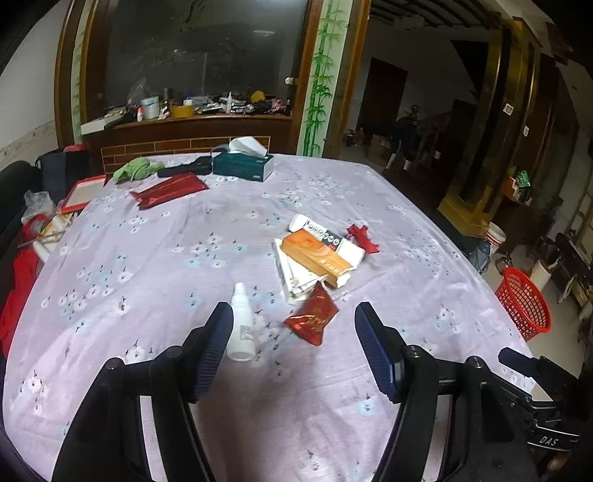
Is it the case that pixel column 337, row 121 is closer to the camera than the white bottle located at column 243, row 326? Nope
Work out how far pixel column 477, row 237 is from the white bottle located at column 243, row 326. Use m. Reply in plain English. The segment joining pixel column 477, row 237 and the white bottle located at column 243, row 326 has a length of 2.496 m.
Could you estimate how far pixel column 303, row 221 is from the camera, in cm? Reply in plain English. From where the picture was taken, pixel column 303, row 221 is about 37.5 cm away.
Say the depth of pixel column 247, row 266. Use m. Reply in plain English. Pixel column 247, row 266 has a depth from the camera of 0.329 m.
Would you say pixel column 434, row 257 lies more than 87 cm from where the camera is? Nope
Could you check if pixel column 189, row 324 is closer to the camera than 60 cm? Yep
